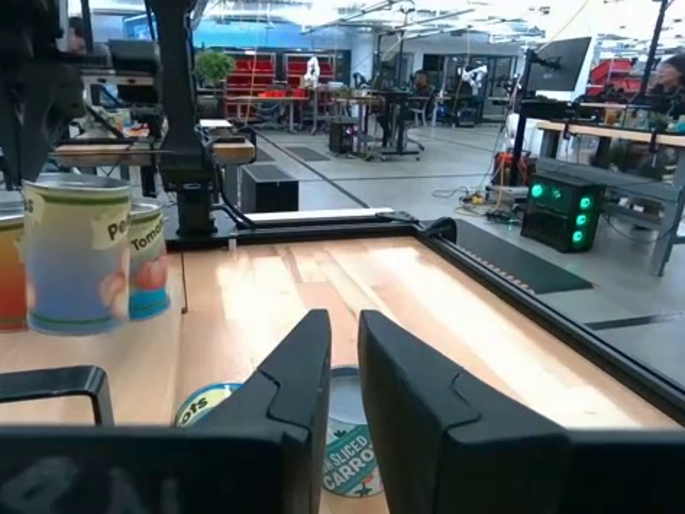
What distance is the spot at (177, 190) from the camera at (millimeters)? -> Estimated at 700 millimeters.
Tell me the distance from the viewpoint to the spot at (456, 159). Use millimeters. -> Depth: 4970 millimeters.
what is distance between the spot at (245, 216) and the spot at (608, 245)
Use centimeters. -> Approximately 327.1 centimeters.
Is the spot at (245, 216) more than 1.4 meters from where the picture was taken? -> No
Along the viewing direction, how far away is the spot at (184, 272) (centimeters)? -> Roughly 63.5 centimeters from the viewpoint.
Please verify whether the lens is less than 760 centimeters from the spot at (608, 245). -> Yes
